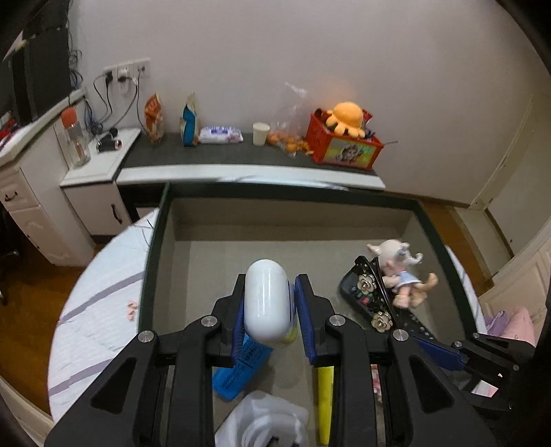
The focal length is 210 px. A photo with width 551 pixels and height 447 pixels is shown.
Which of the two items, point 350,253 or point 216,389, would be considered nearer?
point 216,389

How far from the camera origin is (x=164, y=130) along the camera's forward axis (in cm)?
86.0

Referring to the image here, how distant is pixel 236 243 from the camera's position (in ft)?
0.650

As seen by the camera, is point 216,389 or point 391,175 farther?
point 391,175

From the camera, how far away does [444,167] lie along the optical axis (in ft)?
4.419

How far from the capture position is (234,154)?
0.830m

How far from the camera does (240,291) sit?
0.095 m

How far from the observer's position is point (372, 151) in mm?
875

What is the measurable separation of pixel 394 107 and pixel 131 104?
1.365 meters

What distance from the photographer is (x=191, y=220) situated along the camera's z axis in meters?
0.186

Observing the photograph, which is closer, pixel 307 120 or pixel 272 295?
pixel 272 295

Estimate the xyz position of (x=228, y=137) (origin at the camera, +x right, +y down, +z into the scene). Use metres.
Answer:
(-0.183, -0.391, 0.865)

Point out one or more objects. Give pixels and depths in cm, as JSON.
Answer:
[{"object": "red crate", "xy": [344, 144], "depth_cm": 84.1}, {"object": "dark shelf", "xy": [220, 156], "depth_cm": 80.6}, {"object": "flat yellow-green marker", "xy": [325, 395], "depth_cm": 11.2}, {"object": "orange plush octopus", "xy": [346, 119], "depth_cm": 79.4}, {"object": "white purple-striped cloth", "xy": [96, 309], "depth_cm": 12.8}, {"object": "glossy white rounded plastic case", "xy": [268, 304], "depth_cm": 8.4}]

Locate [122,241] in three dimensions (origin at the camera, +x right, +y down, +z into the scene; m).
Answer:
(-0.151, 0.015, 0.179)

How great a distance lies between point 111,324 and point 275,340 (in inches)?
5.71

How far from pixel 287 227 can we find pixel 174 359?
0.172m

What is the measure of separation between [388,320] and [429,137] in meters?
1.559

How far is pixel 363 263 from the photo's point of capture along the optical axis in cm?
19.1
